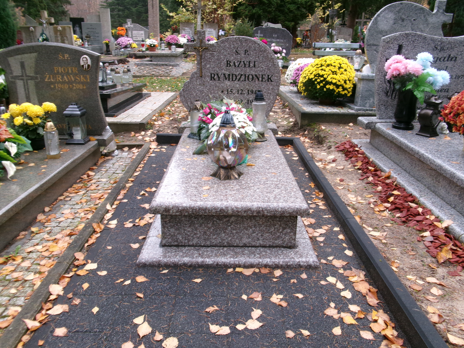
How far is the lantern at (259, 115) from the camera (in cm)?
284.3
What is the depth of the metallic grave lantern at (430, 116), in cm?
301.7
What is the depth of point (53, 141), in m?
2.530
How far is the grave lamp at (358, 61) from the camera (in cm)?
500.0
